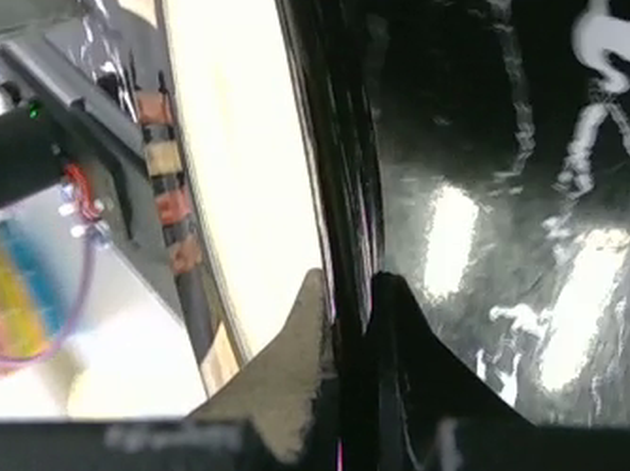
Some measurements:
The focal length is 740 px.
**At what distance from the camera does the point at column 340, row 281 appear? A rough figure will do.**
Around 12 centimetres

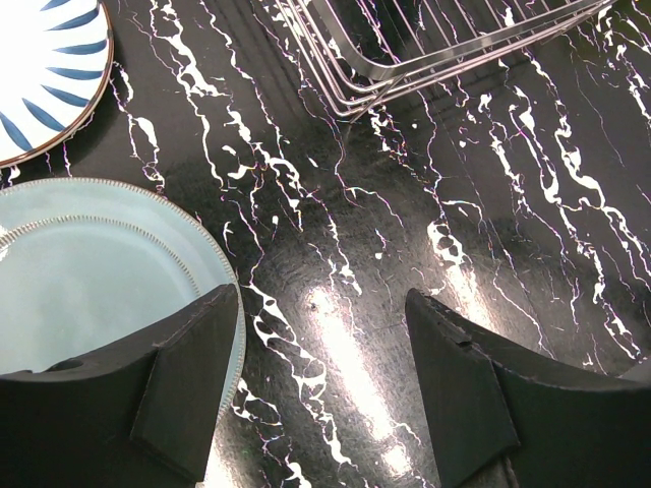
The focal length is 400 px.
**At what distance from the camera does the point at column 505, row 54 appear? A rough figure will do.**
Around 39 centimetres

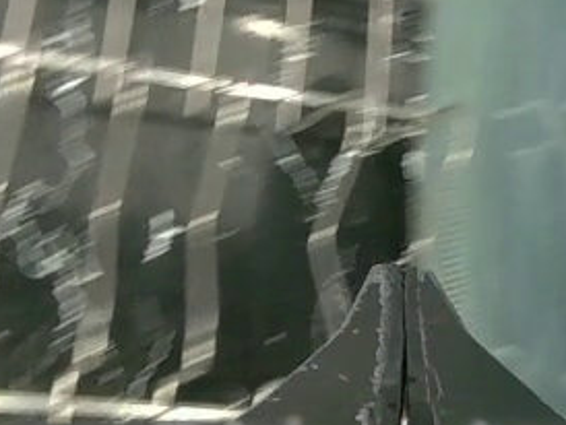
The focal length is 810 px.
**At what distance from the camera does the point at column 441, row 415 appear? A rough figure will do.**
Around 8 centimetres

